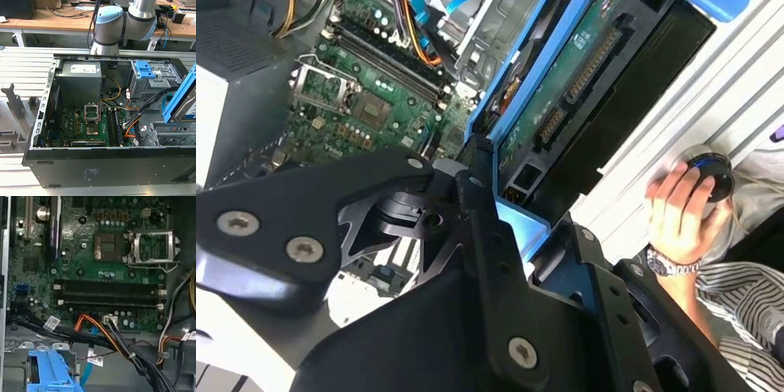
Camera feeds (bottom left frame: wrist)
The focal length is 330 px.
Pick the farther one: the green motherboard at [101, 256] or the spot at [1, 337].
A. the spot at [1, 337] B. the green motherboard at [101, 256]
B
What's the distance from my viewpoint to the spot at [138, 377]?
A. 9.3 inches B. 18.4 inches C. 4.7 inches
B
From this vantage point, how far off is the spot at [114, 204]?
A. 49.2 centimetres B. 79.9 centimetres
A
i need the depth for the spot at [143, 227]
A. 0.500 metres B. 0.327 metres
A
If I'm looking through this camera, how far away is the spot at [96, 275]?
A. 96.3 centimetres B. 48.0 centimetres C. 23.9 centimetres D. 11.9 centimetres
B
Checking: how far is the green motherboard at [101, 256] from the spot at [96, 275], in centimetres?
2.8 centimetres.
